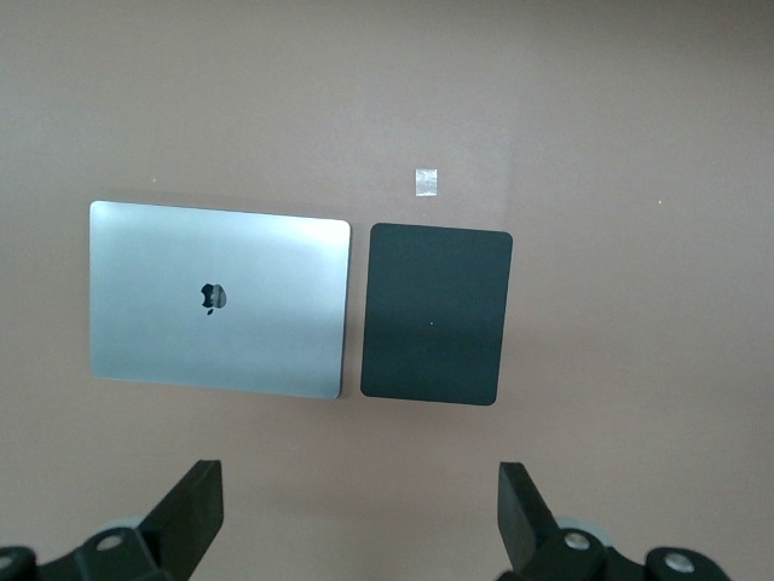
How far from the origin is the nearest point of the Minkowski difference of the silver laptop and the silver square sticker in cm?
8.6 cm.
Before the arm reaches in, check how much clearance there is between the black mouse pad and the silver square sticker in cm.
3.5 cm.
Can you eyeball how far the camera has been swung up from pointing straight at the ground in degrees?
7 deg.
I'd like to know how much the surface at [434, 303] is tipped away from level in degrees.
0 deg.
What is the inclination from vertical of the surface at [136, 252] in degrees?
89 deg.
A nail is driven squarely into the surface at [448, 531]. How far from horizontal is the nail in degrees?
90 deg.
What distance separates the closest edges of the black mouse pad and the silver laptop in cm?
2.4 cm.
